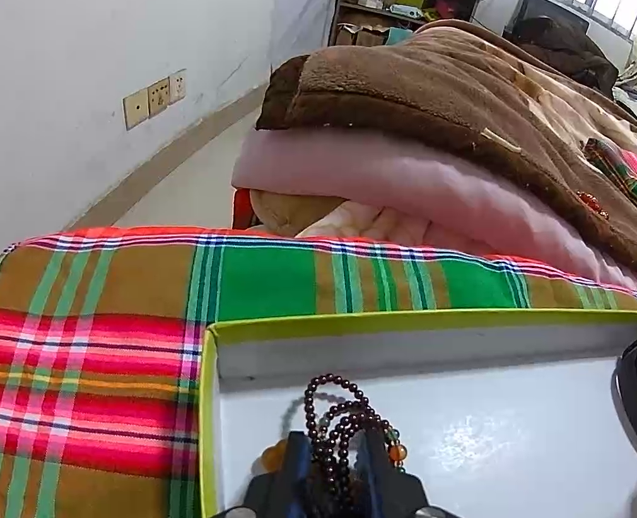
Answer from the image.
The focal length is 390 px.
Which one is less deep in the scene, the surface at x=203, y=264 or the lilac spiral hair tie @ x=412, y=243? No lilac spiral hair tie in this image.
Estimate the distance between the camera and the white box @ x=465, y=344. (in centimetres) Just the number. 15
